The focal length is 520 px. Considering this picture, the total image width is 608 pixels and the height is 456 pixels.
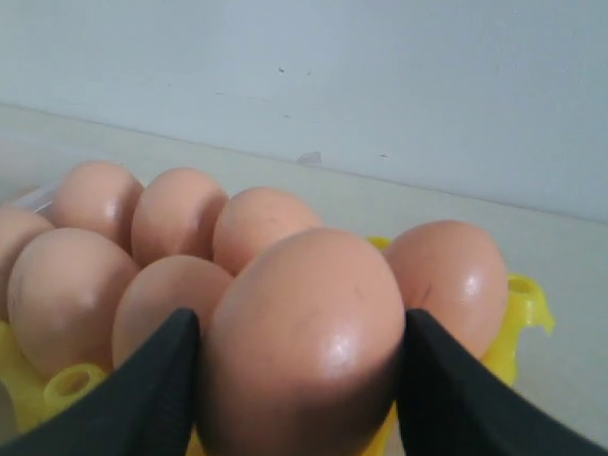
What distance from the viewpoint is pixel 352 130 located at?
32.1 centimetres

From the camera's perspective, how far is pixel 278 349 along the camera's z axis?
9.5 cm

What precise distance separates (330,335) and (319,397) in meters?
0.01

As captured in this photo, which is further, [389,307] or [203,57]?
[203,57]

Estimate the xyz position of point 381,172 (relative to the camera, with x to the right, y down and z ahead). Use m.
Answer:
(0.048, -0.035, 0.325)

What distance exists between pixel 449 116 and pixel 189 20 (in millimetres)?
183

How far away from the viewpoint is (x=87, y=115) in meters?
0.48

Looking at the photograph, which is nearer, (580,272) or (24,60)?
(580,272)

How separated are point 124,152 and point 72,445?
368 mm

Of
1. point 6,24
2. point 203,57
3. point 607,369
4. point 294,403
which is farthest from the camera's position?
point 6,24

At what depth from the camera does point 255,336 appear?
3.83 inches

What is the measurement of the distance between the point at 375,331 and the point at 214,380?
0.03m

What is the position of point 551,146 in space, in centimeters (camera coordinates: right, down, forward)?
(12.5, -4.1, 26.5)

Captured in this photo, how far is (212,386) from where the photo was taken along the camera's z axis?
4.00 inches

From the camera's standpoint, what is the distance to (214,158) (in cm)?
37.4

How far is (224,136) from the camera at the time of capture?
15.22 inches

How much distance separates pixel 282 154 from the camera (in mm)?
363

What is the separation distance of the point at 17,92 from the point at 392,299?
1.809 ft

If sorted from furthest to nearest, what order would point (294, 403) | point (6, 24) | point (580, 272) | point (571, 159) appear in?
point (6, 24)
point (571, 159)
point (580, 272)
point (294, 403)

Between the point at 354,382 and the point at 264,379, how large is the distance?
0.02 metres

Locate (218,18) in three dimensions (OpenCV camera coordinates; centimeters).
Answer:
(-5.5, -13.3, 32.9)

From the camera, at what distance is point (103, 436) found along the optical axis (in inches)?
2.76

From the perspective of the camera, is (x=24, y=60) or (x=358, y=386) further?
(x=24, y=60)
